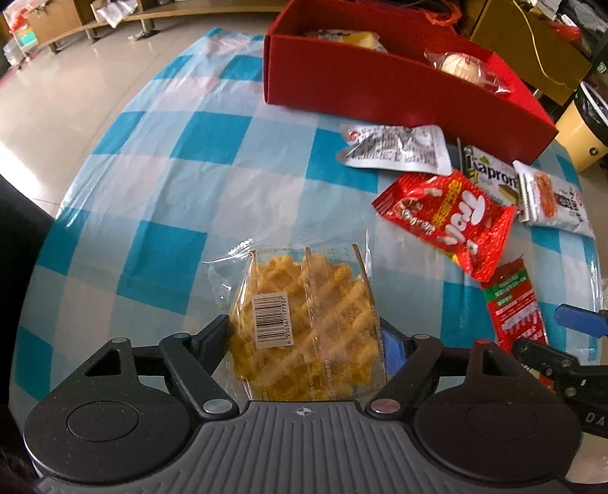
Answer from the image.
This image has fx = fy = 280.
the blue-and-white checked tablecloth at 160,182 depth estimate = 19.0 centimetres.
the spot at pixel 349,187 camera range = 20.0 centimetres.
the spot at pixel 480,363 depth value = 7.3 centimetres.
